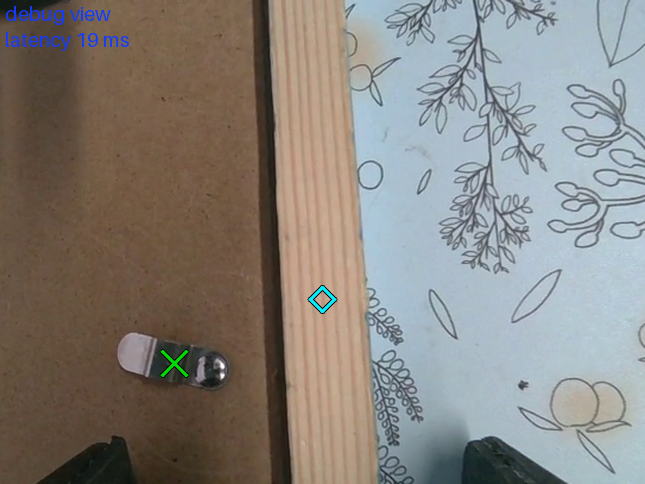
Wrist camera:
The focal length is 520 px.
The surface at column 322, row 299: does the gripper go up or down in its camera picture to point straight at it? up
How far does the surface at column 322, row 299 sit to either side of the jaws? 0.2 in to the right
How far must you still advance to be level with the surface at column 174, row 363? 0.4 in
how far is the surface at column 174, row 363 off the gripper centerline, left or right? 0.9 in to the left
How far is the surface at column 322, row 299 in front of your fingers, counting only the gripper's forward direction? 0.4 in
